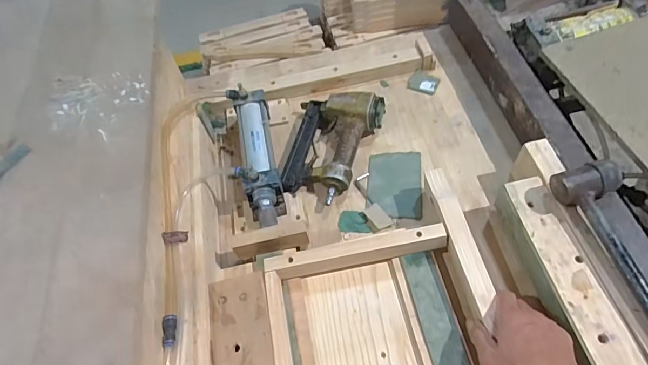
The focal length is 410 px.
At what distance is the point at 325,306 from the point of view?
61.9cm

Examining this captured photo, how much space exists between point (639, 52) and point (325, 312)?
692 mm

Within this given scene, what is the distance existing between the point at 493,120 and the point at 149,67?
64.4 cm

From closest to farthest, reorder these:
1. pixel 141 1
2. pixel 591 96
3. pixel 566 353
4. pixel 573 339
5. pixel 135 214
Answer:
1. pixel 566 353
2. pixel 573 339
3. pixel 135 214
4. pixel 591 96
5. pixel 141 1

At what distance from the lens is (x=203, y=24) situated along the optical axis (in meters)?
2.277

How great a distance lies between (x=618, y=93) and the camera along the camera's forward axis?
0.651m

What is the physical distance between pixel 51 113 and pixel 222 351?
1.607 ft

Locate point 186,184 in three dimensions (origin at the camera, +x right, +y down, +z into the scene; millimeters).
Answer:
(-227, 3, 680)

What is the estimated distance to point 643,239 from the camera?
0.552m

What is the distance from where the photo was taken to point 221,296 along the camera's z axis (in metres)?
0.585

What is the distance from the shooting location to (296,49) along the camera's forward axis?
5.729 ft

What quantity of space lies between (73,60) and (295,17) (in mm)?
1317

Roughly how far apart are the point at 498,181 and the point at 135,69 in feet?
2.204

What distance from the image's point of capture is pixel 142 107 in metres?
0.679

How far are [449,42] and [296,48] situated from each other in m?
0.949

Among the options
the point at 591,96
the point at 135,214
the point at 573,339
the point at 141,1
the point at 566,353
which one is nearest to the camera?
the point at 566,353

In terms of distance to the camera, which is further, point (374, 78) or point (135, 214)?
point (374, 78)

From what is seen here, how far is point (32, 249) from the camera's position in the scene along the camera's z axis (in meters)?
0.558

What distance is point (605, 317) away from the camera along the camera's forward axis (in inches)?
20.23

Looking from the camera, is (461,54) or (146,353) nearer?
(146,353)

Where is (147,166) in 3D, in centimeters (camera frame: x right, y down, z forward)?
(-26.5, -2.4, 61.9)

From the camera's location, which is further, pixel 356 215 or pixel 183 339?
pixel 356 215

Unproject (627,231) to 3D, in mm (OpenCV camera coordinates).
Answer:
(416, 68, 567)
